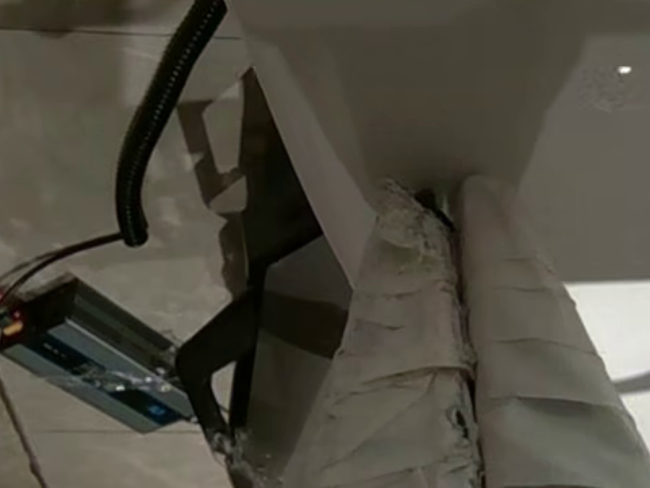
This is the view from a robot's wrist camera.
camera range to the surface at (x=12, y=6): 0.667 meters
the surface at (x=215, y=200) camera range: 0.819 meters
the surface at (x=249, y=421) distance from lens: 0.648 meters
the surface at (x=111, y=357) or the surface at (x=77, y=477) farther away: the surface at (x=77, y=477)
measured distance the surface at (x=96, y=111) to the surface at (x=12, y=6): 0.108 meters
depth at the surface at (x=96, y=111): 0.741 meters
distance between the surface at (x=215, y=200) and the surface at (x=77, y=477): 0.584 meters
